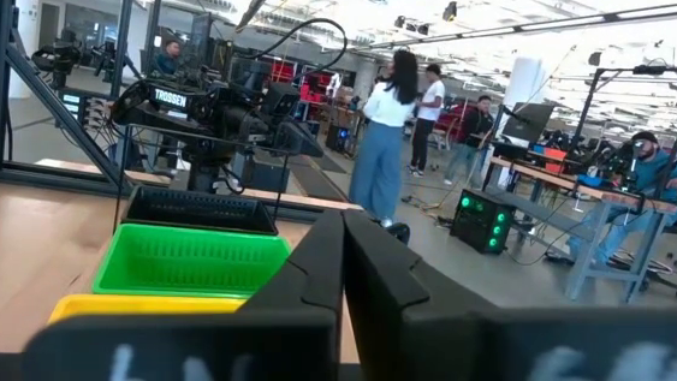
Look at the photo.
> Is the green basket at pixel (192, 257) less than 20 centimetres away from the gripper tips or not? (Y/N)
N.
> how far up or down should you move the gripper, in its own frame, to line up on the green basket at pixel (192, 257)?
Down by 15.7 centimetres.
